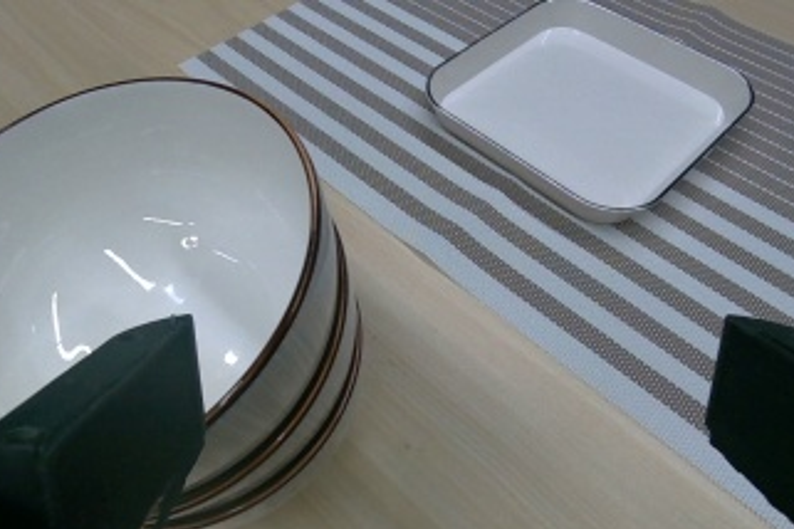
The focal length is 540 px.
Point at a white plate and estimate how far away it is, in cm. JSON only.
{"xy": [580, 97], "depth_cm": 33.2}
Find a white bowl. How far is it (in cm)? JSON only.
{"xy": [129, 213], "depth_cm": 17.9}
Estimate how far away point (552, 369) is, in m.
0.24
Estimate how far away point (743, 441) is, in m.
0.08
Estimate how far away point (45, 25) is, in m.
0.39
